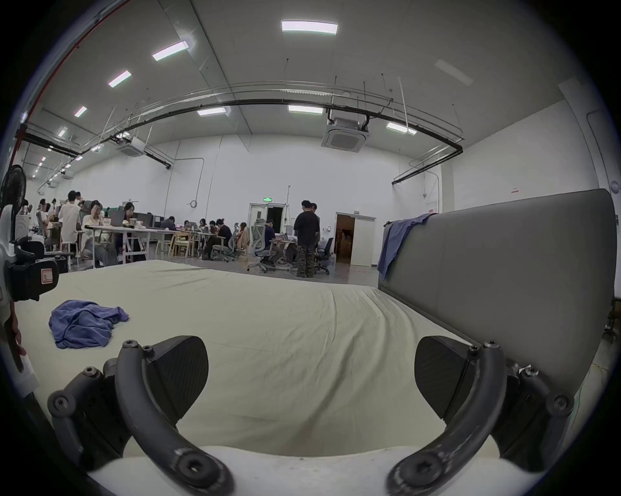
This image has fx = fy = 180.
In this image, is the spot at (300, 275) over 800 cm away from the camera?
Nope
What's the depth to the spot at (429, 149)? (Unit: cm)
Roughly 610.2 cm
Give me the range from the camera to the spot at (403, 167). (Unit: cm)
Roughly 732.1 cm
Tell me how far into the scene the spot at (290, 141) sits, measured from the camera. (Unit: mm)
Roughly 7071 mm
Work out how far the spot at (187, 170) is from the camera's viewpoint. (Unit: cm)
Roughly 684.6 cm
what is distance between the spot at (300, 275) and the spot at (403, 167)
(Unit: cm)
Roughly 711.2 cm
